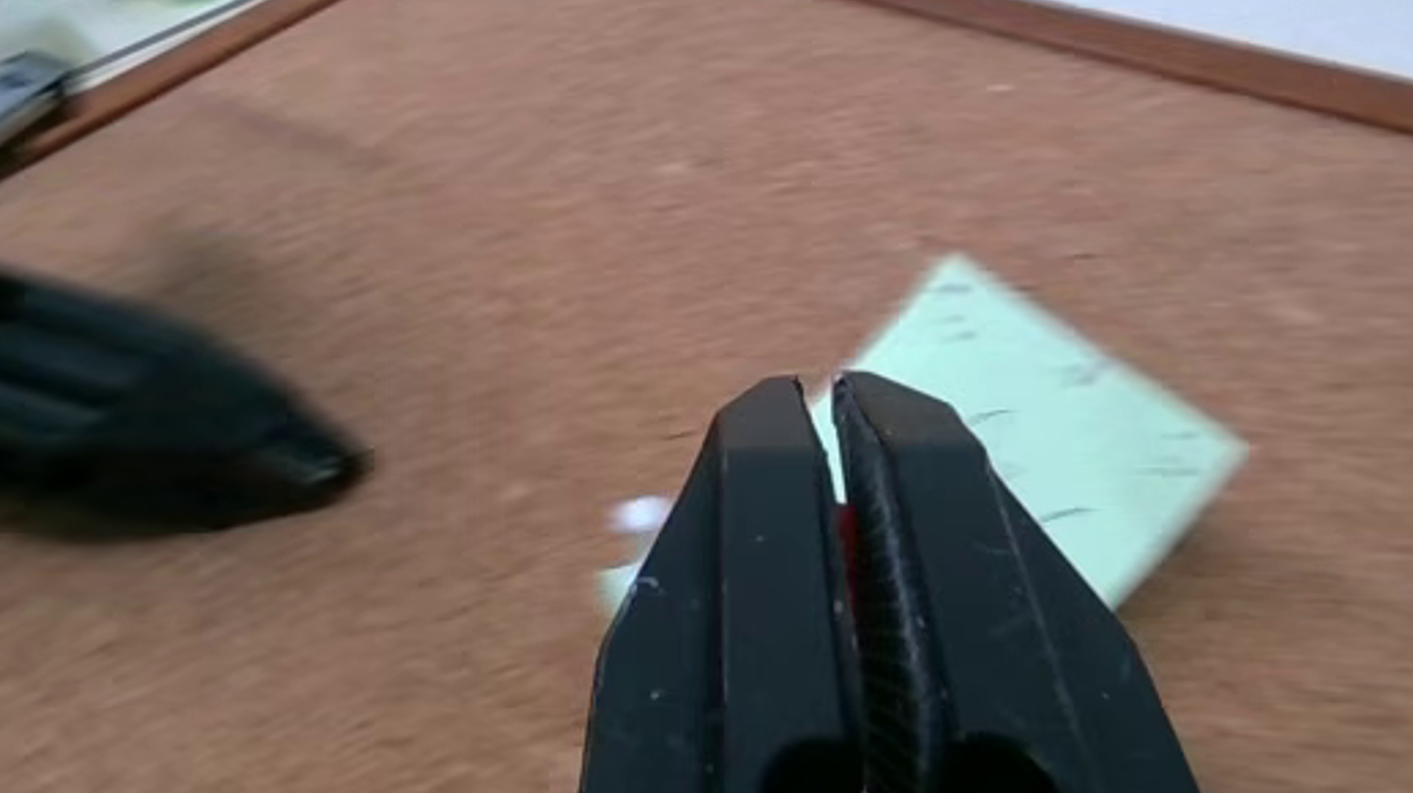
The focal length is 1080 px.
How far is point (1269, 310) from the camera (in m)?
0.179
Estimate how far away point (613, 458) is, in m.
0.170
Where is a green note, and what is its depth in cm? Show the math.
Pixel: (1102, 452)
Edge pixels: (913, 296), (1184, 531)
Size in the image = √((1184 − 913)² + (531 − 296)²) = 359 px
Physical size ≈ 4.5 cm
Depth = focal length × physical size / size in the image = 1080 × 4.5 / 359 = 13.5 cm
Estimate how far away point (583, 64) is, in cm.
26.6
